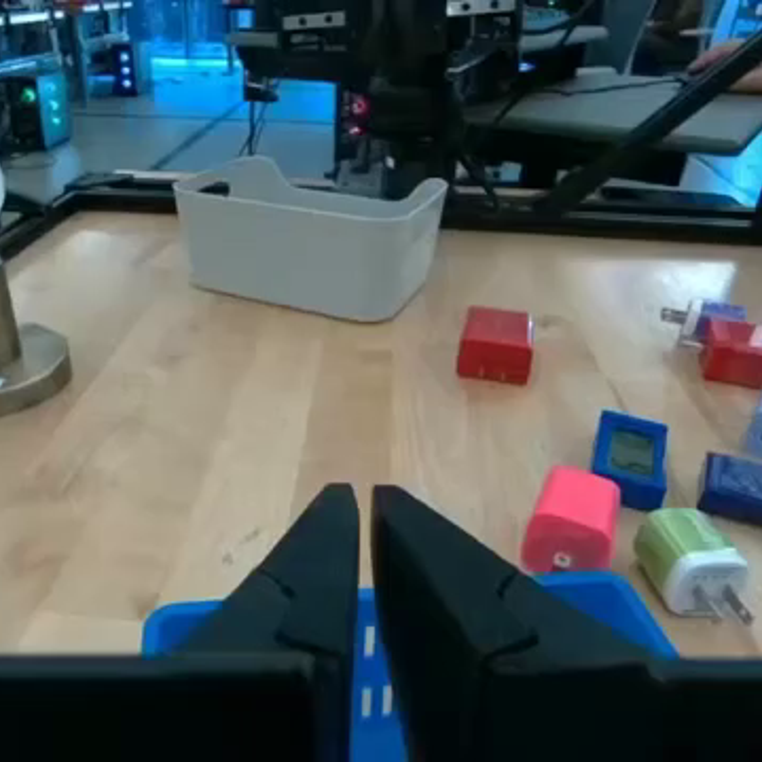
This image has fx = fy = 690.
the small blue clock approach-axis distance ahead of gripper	9.6 in
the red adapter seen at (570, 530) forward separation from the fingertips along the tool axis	6.0 in
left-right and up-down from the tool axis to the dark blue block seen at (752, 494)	8.2 in to the right, 4.1 in down
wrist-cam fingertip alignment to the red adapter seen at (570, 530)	4.1 in to the right, 3.8 in down
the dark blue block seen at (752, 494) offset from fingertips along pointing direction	7.5 in
